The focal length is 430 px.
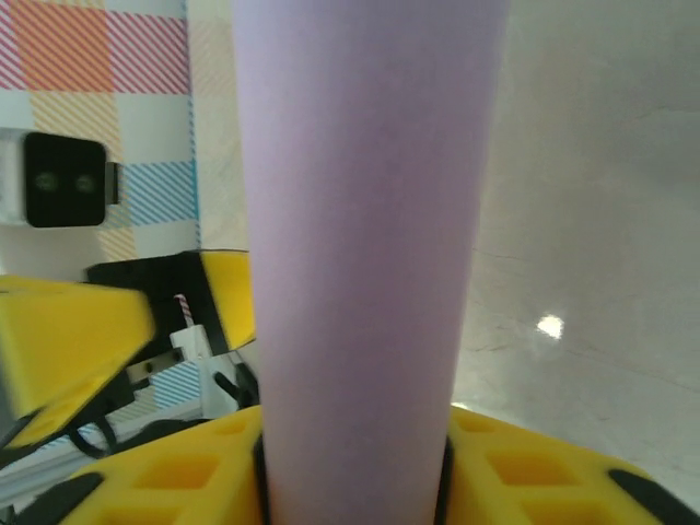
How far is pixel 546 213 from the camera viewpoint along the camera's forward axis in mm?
158

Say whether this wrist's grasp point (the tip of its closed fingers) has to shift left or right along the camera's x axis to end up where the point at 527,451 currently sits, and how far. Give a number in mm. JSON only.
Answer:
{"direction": "right", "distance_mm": 28}

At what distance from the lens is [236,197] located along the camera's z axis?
43.8 cm

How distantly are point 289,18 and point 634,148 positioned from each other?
12.7cm

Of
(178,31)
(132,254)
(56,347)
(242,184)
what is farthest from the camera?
(132,254)

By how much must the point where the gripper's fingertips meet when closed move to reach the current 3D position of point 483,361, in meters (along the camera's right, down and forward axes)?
(0.063, 0.010, 0.105)

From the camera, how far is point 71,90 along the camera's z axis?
490 millimetres

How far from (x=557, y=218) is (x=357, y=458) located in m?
0.127

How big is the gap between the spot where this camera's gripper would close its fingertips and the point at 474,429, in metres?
0.027

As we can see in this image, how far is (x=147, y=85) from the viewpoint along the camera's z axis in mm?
530

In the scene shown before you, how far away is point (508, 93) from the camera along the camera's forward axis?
0.162m

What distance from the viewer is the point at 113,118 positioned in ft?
1.721

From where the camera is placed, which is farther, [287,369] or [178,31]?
[178,31]

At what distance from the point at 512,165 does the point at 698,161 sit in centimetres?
5.9

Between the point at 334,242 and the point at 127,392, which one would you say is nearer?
the point at 334,242

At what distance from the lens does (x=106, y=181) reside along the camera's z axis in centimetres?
21.1

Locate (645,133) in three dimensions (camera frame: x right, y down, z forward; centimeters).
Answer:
(9.0, -3.9, 12.7)

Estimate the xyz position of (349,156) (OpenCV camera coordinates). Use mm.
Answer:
(1, -12, 48)

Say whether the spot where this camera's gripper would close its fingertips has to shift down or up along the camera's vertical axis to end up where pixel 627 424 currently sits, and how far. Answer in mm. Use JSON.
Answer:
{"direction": "down", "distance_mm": 21}

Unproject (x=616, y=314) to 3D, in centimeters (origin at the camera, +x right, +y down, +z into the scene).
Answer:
(9.1, 1.7, 14.4)

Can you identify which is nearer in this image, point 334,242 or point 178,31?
point 334,242

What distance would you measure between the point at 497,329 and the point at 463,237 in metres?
0.145

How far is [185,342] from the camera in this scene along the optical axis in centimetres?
24.5

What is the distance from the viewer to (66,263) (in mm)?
202

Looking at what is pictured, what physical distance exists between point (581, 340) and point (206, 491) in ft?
0.470

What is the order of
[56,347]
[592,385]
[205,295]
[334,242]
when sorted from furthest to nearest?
[205,295] → [592,385] → [56,347] → [334,242]

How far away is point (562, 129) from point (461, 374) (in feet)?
0.397
